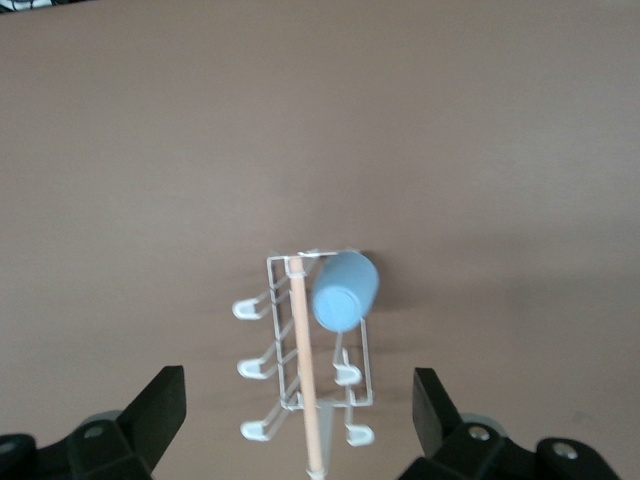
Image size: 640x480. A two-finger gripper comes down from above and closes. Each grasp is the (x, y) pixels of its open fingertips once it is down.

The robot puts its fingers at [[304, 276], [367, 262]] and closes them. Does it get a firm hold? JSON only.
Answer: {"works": false, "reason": "slips"}

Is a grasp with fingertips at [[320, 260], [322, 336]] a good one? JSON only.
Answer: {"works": true}

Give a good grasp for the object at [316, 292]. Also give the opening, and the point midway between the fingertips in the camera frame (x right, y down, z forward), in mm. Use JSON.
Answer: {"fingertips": [[304, 286], [379, 298]], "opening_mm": 82, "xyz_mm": [21, 53, 428]}

